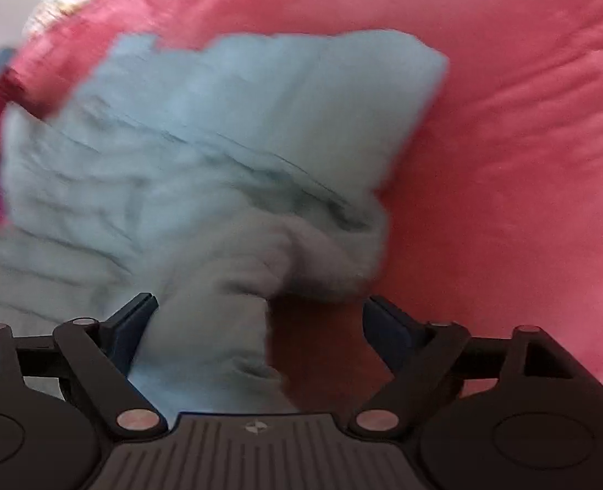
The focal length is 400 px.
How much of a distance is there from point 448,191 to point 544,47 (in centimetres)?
18.0

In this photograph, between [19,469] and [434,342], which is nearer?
[19,469]

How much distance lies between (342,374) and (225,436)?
147mm

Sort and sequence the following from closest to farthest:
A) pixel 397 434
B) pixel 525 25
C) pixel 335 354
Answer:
1. pixel 397 434
2. pixel 335 354
3. pixel 525 25

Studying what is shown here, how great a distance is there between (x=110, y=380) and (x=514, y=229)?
223mm

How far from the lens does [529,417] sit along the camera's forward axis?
2.22 inches

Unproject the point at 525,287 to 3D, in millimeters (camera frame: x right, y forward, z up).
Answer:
(124, 201, -25)

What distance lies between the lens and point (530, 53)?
0.914 feet

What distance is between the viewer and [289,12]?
430 millimetres

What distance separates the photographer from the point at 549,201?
0.22 meters

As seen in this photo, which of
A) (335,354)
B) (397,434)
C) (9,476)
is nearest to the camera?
(9,476)

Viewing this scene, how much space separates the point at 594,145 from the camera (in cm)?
22.1

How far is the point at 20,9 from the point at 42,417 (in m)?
2.96

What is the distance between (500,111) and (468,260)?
0.12 metres

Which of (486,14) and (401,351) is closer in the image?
(401,351)

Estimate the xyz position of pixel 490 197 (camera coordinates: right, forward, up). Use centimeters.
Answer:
(11.8, 23.4, 2.7)

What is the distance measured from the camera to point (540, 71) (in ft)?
0.88

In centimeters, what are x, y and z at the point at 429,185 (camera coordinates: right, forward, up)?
(8.3, 25.4, 3.7)

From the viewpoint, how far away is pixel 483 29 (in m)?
0.31

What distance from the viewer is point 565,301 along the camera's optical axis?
18.8cm

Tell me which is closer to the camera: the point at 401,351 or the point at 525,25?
the point at 401,351

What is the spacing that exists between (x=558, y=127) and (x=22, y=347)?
1.024 feet

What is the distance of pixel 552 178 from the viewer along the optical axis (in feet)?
0.73
